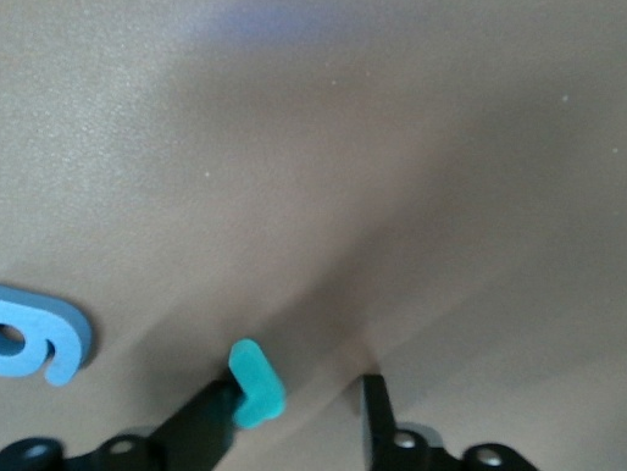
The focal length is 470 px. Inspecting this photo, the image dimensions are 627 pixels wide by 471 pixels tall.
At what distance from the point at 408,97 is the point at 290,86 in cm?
3.2

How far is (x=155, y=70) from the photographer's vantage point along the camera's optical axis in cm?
12.3

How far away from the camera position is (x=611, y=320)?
0.154m

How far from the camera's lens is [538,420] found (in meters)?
0.164

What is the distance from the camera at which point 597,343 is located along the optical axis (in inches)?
6.15

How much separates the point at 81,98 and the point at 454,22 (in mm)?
101

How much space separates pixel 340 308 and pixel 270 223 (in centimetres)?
3.4

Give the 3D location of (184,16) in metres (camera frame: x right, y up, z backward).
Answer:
(-0.033, 0.056, -0.120)

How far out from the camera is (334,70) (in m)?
0.126

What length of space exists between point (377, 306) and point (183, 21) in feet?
0.318

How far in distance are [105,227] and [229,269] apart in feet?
0.120

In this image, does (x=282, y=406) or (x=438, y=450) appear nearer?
(x=438, y=450)

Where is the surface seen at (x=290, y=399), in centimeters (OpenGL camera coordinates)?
(-0.7, -5.3, -15.4)

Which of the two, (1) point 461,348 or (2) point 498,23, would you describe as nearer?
(2) point 498,23

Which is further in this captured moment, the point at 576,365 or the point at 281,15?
the point at 576,365

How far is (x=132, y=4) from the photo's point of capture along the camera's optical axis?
11.8cm

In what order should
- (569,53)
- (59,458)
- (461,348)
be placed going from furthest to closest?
(461,348) > (569,53) > (59,458)

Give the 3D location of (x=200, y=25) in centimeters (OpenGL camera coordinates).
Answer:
(-2.9, 5.4, -12.1)

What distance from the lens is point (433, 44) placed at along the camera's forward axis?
0.412 feet

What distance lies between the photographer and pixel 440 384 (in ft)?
0.514

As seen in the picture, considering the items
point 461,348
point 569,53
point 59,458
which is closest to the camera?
point 59,458

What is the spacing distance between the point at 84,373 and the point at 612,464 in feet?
0.618

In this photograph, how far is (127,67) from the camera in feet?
0.402
